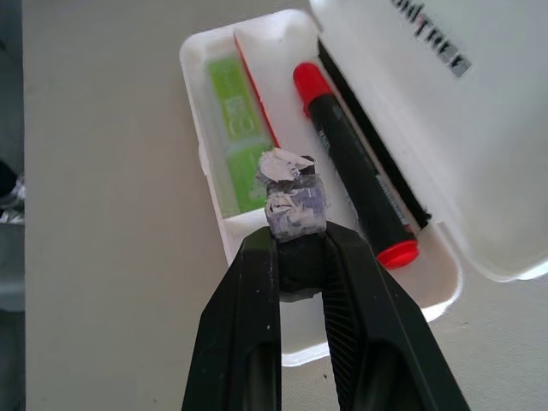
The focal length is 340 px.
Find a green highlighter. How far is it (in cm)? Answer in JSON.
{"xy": [248, 140], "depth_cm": 17.3}
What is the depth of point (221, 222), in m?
0.152
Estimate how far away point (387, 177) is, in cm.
15.9
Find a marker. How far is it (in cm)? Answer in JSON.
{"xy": [395, 246], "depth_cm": 13.3}
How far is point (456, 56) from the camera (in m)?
0.113
